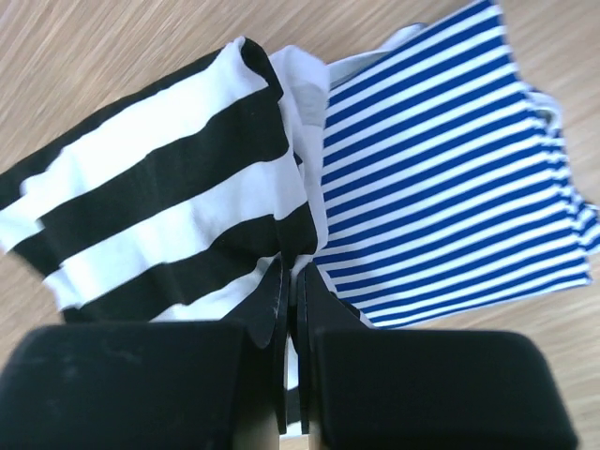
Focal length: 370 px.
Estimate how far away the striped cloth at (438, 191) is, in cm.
21.1
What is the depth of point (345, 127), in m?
0.204
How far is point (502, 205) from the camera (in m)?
0.198
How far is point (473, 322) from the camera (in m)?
0.248
